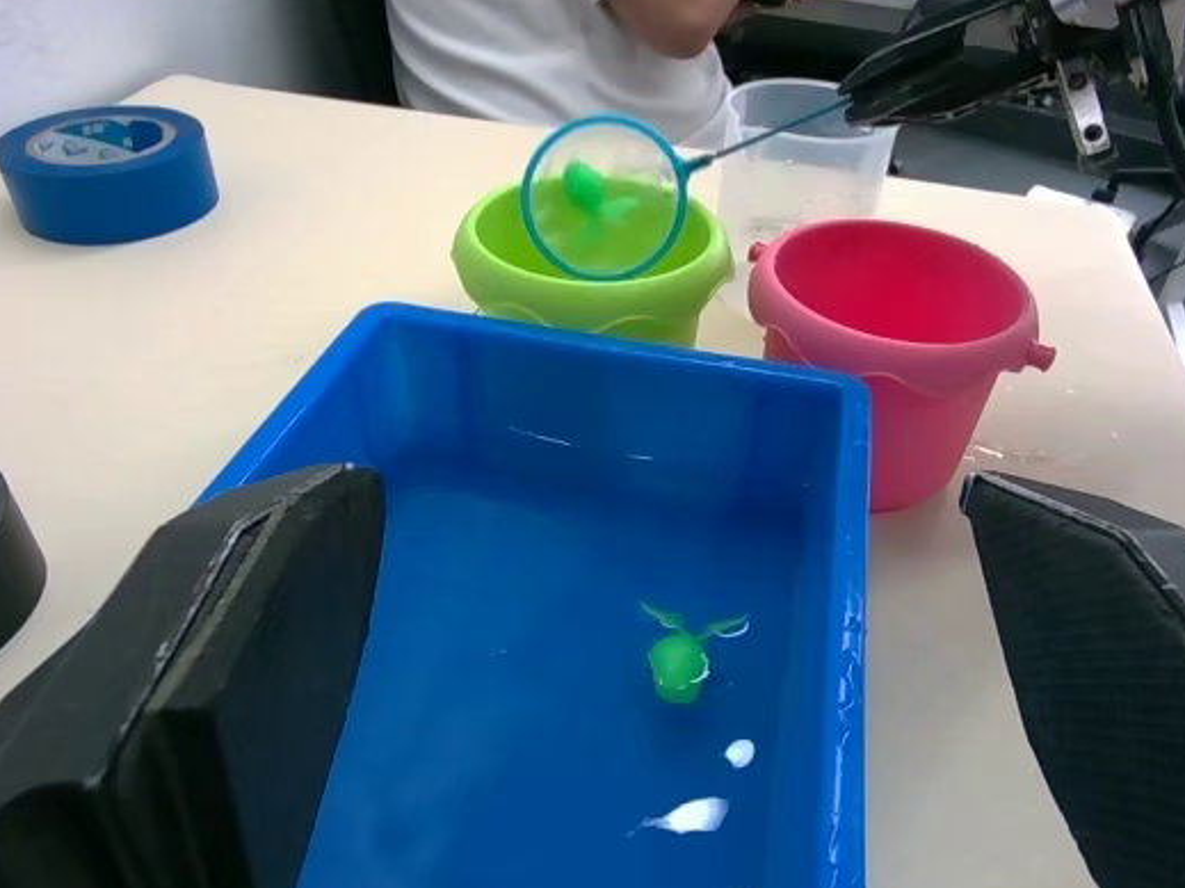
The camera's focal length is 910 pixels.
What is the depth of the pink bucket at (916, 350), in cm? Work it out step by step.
Actual size: about 10.8 cm
Edges: (826, 224), (973, 430)
Size in the image = sqrt((973 - 826)^2 + (430 - 224)^2) = 253 px
Depth = focal length * actual size / size in the image = 910 * 10.8 / 253 = 38.8 cm
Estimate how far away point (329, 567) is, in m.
0.079
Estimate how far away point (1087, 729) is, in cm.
7.4
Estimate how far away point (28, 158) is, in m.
0.530
